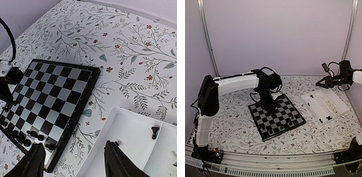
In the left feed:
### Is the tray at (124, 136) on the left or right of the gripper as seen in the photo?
Right, that's it.

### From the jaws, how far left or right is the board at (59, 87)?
3.4 centimeters left.

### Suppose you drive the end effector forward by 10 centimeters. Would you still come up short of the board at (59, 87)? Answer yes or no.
Yes.

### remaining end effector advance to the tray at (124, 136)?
That'd be 11.1 centimeters.

